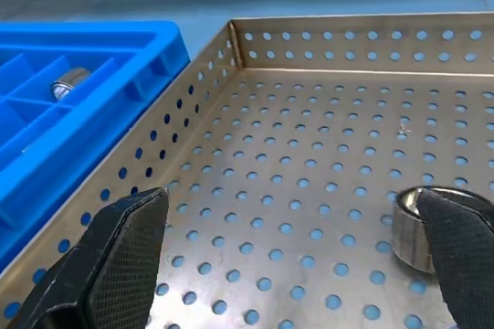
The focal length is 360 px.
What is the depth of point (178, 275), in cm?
16.0
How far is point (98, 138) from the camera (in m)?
0.17
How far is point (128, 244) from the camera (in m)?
0.07
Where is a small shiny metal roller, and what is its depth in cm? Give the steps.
Position in the image: (75, 77)
Endpoints: (53, 94), (83, 69)
Apparent size = sqrt((83 - 53)^2 + (94 - 69)^2) = 39 px
Actual size ≈ 2.7 cm
Distance from the camera = focal length * actual size / apparent size = 360 * 2.7 / 39 = 24.9 cm
